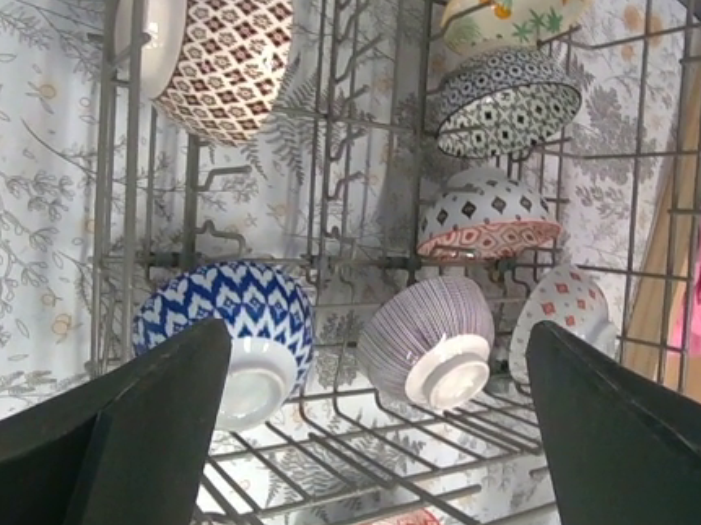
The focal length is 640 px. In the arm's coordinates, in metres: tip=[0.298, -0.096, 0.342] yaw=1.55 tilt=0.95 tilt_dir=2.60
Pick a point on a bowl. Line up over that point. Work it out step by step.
Bowl: pixel (262, 306)
Going straight down, the gripper lands at: (101, 234)
Error right in the image ≈ 0.064 m
Error up in the image ≈ -0.037 m
Image right, in the arm's axes = (cos(yaw), sin(yaw)) = (cos(1.55), sin(1.55)) = (0.021, 1.000)
Image up, in the arm's axes = (-sin(yaw), cos(yaw)) = (-1.000, 0.021)
Move = error right · image right + error up · image up = 0.064 · (0.021, 1.000) + (-0.037) · (-1.000, 0.021) = (0.038, 0.063) m
Goal = tip + move = (0.298, -0.096) + (0.038, 0.063) = (0.336, -0.033) m
Distance to move = √(0.038² + 0.063²) = 0.074 m
Lined up already (within 0.02 m)? 0.074 ≥ 0.02, so no
